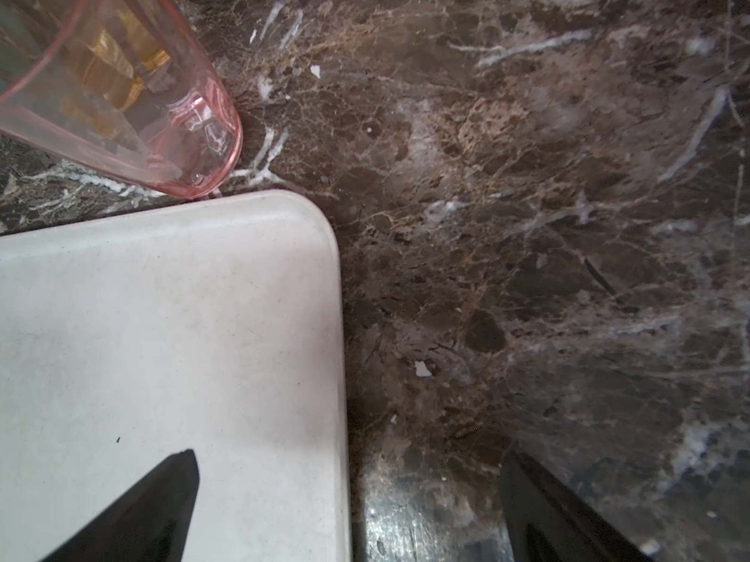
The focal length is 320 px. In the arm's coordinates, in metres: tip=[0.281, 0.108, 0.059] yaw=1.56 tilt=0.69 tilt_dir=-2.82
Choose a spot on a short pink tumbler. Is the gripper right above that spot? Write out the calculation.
Short pink tumbler: at (92, 78)
Going straight down, the gripper lands at: (375, 431)
Gap right in the picture ≈ -0.075 m
Gap up in the picture ≈ 0.111 m
Picture right, in the arm's axes = (cos(yaw), sin(yaw)) = (cos(1.56), sin(1.56)) = (0.011, 1.000)
Picture up, in the arm's axes = (-sin(yaw), cos(yaw)) = (-1.000, 0.011)
Move = gap right × picture right + gap up × picture up = -0.075 × (0.011, 1.000) + 0.111 × (-1.000, 0.011) = (-0.112, -0.074) m
Target = tip + move = (0.281, 0.108) + (-0.112, -0.074) = (0.169, 0.034) m
Length of the move = √((-0.112)² + (-0.074)²) = 0.134 m
Lined up (within 0.02 m)? 0.134 ≥ 0.02, so no
